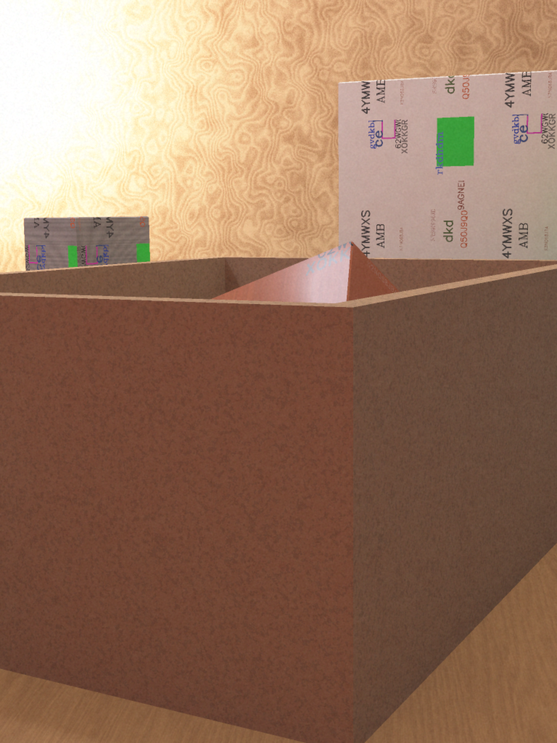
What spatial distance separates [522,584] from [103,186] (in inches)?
34.03

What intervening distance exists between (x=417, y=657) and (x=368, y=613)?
64mm

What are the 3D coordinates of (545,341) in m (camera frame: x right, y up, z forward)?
(0.152, 0.017, 0.631)

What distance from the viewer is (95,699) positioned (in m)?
0.469

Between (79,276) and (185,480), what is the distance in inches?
11.94

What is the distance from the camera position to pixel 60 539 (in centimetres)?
47.5

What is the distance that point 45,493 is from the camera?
0.476 m

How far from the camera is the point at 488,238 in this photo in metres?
0.864

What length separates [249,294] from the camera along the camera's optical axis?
597 millimetres

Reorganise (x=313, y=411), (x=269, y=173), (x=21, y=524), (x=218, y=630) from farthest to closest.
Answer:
(x=269, y=173) > (x=21, y=524) > (x=218, y=630) > (x=313, y=411)

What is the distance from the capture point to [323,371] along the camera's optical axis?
0.404m

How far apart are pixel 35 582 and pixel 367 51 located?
3.072 feet

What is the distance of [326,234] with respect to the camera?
4.287 feet

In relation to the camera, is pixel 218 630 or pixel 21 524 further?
pixel 21 524

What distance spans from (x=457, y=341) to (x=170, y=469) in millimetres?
145

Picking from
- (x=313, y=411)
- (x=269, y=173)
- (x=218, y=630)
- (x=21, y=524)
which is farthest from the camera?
(x=269, y=173)

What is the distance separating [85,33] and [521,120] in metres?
0.651

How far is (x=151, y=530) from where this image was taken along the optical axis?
1.479 ft

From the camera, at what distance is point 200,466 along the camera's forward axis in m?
0.435

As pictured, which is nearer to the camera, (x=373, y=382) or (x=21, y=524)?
(x=373, y=382)

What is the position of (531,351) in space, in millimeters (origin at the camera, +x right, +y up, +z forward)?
(139, 11, 608)

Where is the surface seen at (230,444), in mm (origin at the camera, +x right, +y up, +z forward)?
(-19, -28, 427)
